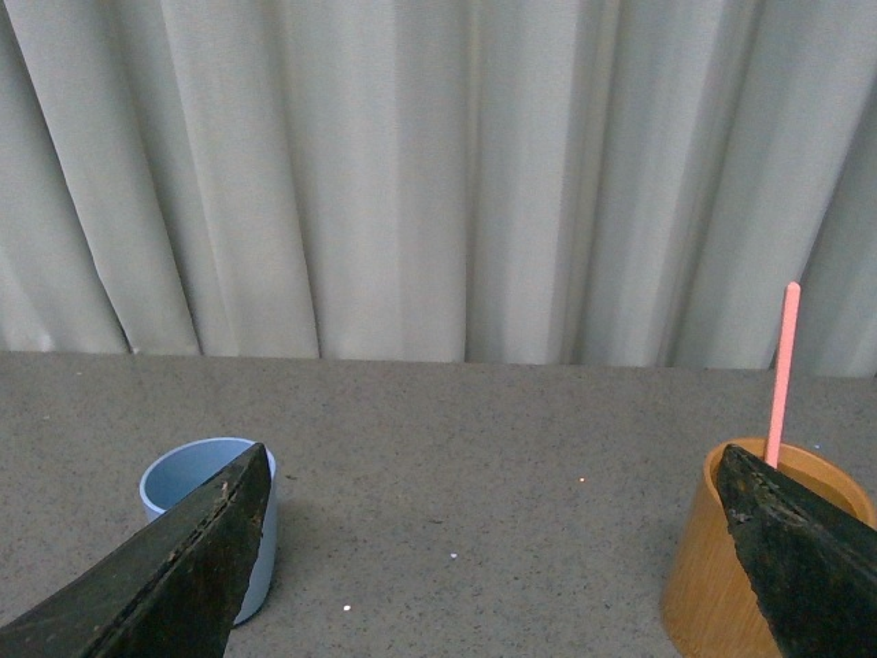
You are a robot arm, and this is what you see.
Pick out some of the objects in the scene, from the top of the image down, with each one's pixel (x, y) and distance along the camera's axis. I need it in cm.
gray curtain: [646, 183]; 54.3 cm
pink straw: [792, 291]; 31.5 cm
blue cup: [173, 476]; 35.3 cm

